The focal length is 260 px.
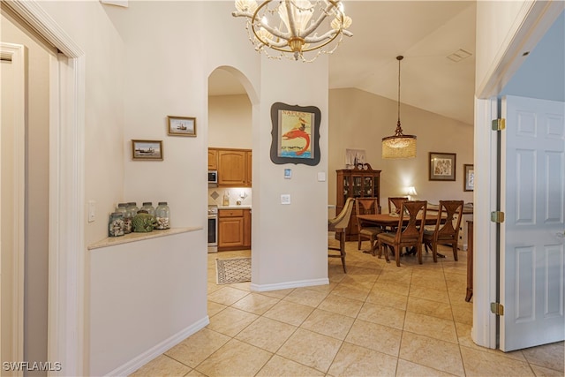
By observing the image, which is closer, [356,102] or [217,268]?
[217,268]

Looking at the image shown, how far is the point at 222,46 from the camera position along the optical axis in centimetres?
253

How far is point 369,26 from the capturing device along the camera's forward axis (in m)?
3.50

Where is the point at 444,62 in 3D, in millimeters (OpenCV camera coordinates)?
(2951, -2299, 4730)

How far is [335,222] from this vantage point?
3.60 m

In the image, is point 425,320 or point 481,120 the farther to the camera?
point 425,320

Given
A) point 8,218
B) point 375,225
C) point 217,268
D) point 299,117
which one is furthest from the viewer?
point 375,225

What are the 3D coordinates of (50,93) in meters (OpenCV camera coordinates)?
(-1.24, -0.51, 1.39)

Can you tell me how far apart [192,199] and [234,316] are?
1.18 m

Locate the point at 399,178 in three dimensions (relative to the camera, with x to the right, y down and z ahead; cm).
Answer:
(310, -26, 688)

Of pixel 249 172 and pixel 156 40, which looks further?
pixel 249 172

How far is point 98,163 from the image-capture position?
166cm

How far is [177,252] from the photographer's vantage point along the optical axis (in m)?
2.06

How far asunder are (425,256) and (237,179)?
12.6 ft

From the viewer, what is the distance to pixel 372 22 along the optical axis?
3.38 m

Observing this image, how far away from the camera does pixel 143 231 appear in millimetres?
1913

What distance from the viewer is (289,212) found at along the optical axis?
311 centimetres

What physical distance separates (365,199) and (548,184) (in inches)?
153

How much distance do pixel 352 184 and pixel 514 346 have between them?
434 centimetres

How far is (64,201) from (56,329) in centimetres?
69

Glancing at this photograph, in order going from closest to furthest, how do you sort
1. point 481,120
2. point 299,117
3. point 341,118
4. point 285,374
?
point 285,374
point 481,120
point 299,117
point 341,118

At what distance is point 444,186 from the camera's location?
7.19m

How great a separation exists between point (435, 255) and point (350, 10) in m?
3.84
